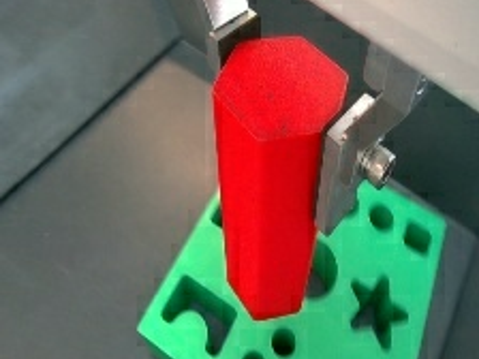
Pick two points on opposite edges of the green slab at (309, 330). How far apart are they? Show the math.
Real span ≈ 24.1 cm
Edges: (156, 297), (417, 354)
Span in the image = √((417 - 156)² + (354 - 297)²) = 267 px
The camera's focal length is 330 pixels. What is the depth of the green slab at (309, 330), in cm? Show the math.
Distance = focal length · real span / span in the image = 330 · 24.1 / 267 = 29.8 cm
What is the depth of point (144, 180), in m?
0.429
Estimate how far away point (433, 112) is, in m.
0.380
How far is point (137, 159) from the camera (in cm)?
44.3
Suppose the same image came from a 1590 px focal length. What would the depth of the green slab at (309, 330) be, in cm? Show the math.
Distance = focal length · real span / span in the image = 1590 · 24.1 / 267 = 143.5 cm
